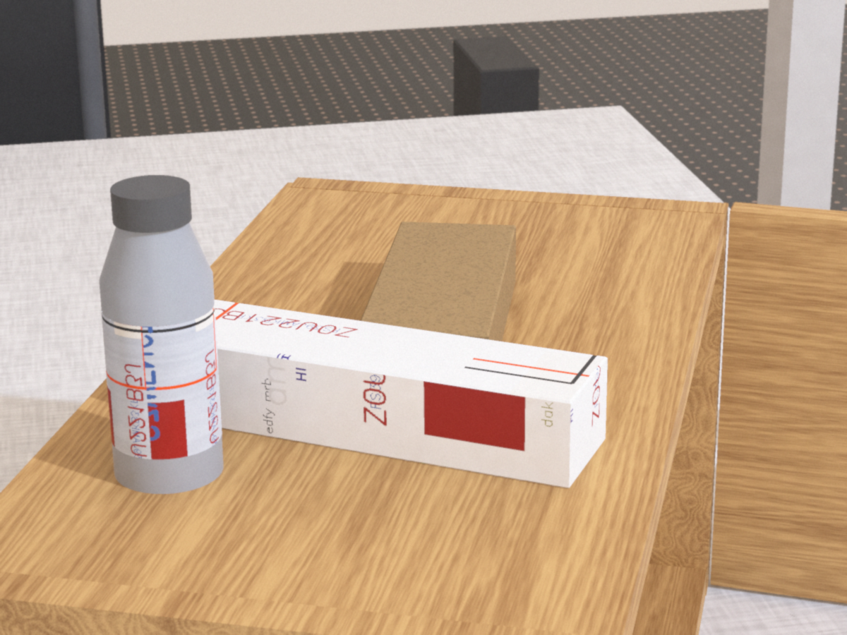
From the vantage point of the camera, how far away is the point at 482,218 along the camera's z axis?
41.33 inches

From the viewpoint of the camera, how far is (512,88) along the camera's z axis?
3931mm

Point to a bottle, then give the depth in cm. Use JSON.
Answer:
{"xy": [160, 341], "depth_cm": 72.6}

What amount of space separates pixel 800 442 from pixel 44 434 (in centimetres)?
54.8

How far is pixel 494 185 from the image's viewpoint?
73.51 inches

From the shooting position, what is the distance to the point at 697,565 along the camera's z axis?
1.14 m

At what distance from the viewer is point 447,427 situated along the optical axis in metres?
0.76

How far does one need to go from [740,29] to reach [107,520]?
15.617 feet

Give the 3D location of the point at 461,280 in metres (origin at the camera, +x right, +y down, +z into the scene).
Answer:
(0.017, -0.017, 0.876)

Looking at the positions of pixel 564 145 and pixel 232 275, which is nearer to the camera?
pixel 232 275

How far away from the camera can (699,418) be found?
1100mm

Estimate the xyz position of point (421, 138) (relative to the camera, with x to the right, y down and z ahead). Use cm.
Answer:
(-0.2, -18.8, 201.6)

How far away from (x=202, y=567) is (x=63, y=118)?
1.63 meters

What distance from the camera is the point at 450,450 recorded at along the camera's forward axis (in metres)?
0.77

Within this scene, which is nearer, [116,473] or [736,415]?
[116,473]

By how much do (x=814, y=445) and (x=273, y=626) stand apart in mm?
519

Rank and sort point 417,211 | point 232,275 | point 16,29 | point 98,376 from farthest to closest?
point 16,29 → point 98,376 → point 417,211 → point 232,275

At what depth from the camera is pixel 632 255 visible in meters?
0.99
